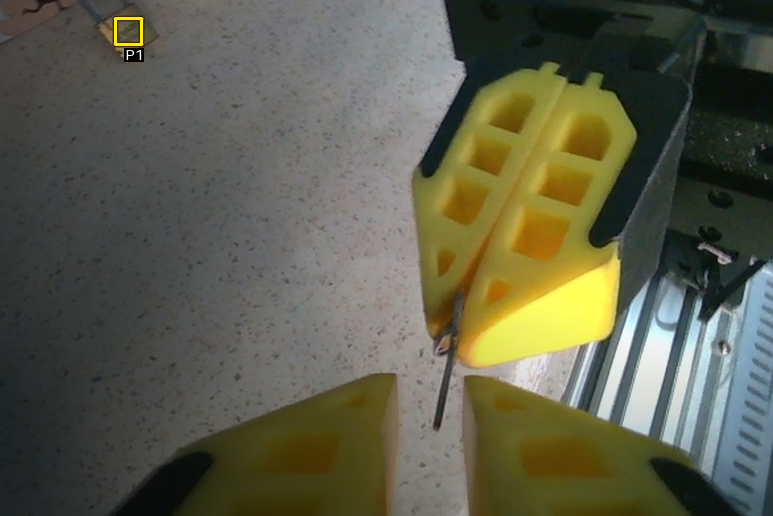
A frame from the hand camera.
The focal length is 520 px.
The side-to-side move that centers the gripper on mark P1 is 8.0 inches left.
